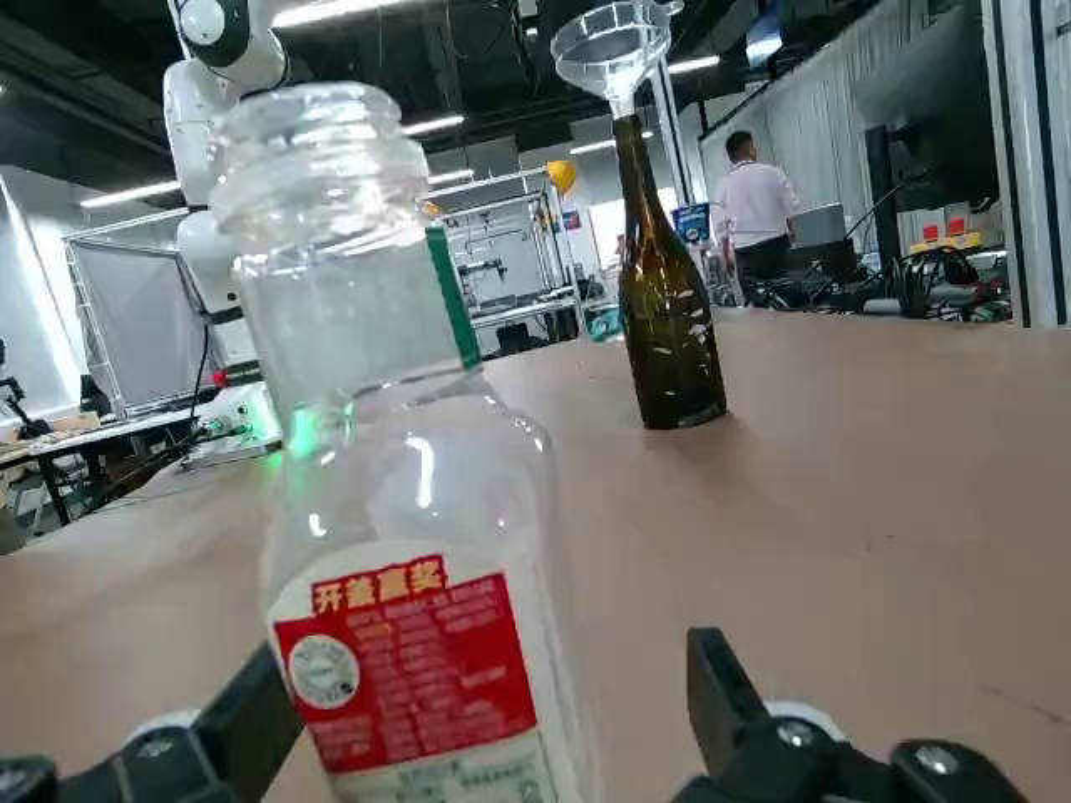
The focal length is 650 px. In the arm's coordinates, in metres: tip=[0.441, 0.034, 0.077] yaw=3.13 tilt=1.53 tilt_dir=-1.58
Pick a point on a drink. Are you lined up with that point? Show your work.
Drink: at (402, 501)
Where the gripper would land if lowered vertically: below the image
Gap right in the image ≈ 0.001 m
Gap up in the image ≈ -0.057 m, after correcting for the viewing angle (in raw pixels, the point is above the landing spot)
Image right, in the arm's axes = (cos(yaw), sin(yaw)) = (cos(3.13), sin(3.13)) = (-1.000, 0.012)
Image up, in the arm's axes = (-sin(yaw), cos(yaw)) = (-0.012, -1.000)
Move = gap right × image right + gap up × image up = 0.001 × (-1.000, 0.012) + (-0.057) × (-0.012, -1.000) = (0.000, 0.057) m
Target = tip + move = (0.441, 0.034) + (0.000, 0.057) = (0.441, 0.091) m
Distance to move = √(0.000² + 0.057²) = 0.057 m
Lined up (within 0.02 m)? 0.057 ≥ 0.02, so no
